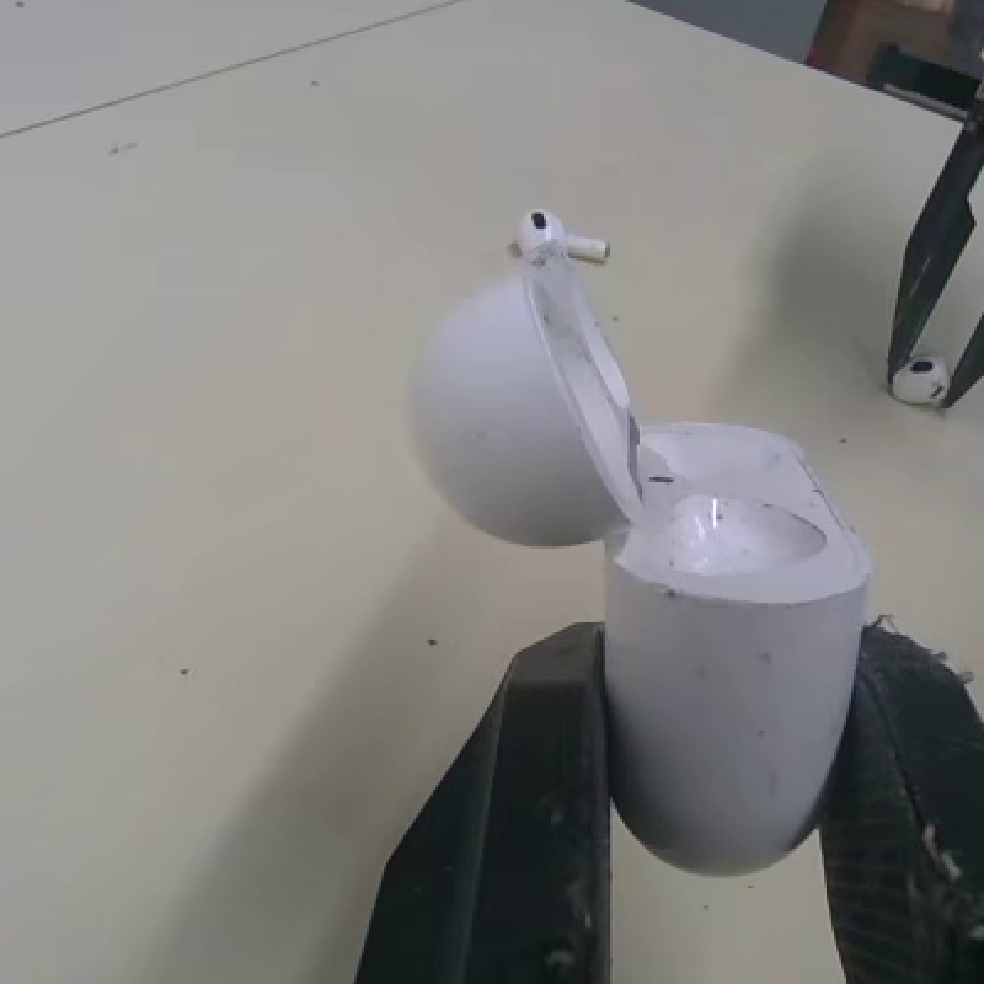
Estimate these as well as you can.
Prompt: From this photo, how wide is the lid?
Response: To grasp the lid, the gripper must open about 0.019 m.

